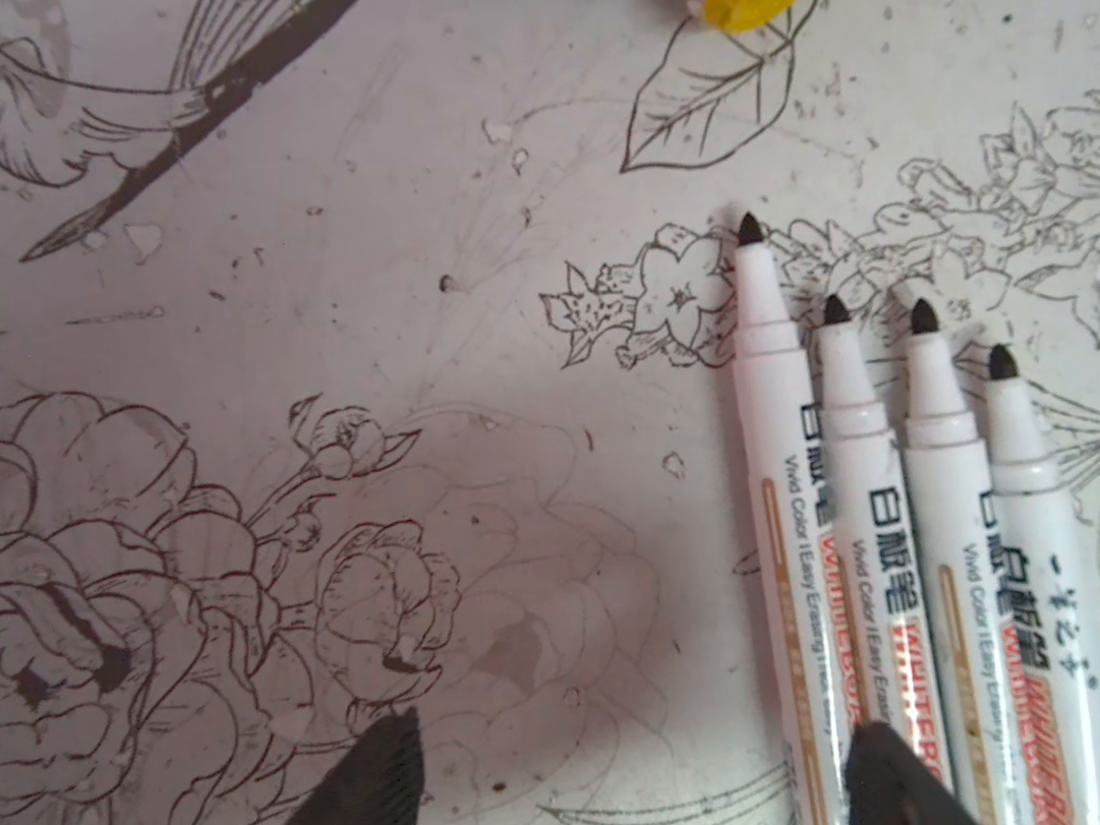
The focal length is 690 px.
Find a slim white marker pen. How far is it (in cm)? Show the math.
Pixel: (1073, 762)
Edge pixels: (1008, 677), (1090, 664)
Apparent span = sqrt((1090 - 1008)**2 + (677 - 664)**2) = 83 px
Actual span ~ 1.4 cm
Distance from the camera = focal length * actual span / apparent span = 690 * 1.4 / 83 = 11.6 cm
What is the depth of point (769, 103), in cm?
13.5
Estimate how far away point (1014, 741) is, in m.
0.119
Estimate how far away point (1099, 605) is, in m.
0.133
